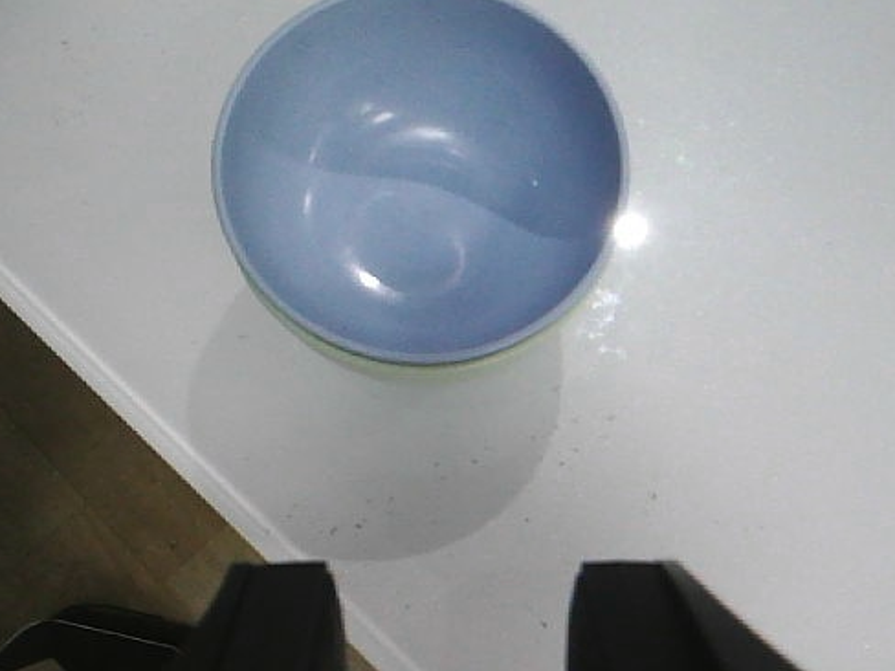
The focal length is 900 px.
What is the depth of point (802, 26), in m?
0.408
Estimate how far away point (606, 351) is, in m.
0.349
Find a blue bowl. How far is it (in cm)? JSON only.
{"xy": [417, 156], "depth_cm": 34.8}
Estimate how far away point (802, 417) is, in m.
0.339
